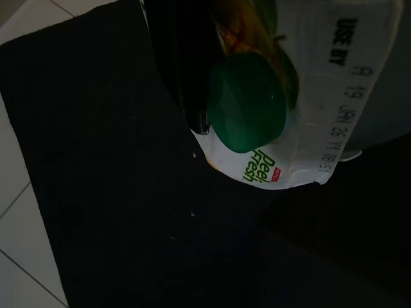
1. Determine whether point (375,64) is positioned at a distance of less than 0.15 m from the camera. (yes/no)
Yes
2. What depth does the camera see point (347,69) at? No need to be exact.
0.08 m
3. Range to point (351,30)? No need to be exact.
0.07 m
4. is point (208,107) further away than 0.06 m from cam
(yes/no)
Yes
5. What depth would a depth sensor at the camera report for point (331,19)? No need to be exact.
0.07 m
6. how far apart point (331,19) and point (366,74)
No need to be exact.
0.02 m
